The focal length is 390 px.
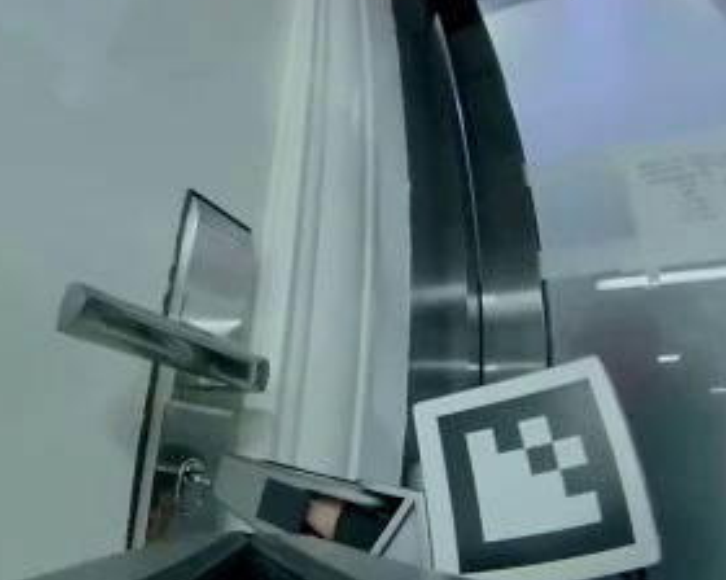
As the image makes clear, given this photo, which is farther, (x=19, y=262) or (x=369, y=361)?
(x=369, y=361)

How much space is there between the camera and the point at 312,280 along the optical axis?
34.6 centimetres

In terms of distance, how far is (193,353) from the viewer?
0.171 m

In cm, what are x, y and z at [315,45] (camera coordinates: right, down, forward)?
(-4.3, -30.4, 45.8)

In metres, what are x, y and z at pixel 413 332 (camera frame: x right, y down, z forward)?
(0.077, 0.064, 0.609)

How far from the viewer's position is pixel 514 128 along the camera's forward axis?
2.673 ft

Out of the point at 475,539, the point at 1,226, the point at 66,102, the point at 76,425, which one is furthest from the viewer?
the point at 66,102

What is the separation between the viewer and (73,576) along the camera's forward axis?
0.174 ft

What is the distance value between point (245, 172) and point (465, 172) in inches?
21.11

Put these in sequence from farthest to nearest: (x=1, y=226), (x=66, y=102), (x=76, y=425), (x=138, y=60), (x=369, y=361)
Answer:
(x=369, y=361), (x=138, y=60), (x=66, y=102), (x=76, y=425), (x=1, y=226)

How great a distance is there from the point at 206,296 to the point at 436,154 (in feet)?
1.924

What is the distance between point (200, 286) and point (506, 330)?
53.7 cm

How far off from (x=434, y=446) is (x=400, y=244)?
1.641 ft

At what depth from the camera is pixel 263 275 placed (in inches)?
12.90

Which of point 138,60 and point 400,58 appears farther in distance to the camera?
point 400,58

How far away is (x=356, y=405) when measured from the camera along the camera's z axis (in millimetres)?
355

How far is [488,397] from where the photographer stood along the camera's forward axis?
130mm

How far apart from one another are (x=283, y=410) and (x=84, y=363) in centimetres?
15.5

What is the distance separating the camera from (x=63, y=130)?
0.598 feet

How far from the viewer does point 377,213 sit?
17.89 inches

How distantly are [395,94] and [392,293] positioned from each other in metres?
0.429

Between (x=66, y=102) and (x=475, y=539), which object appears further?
(x=66, y=102)

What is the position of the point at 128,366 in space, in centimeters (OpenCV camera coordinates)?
(-13.9, 4.4, 20.2)
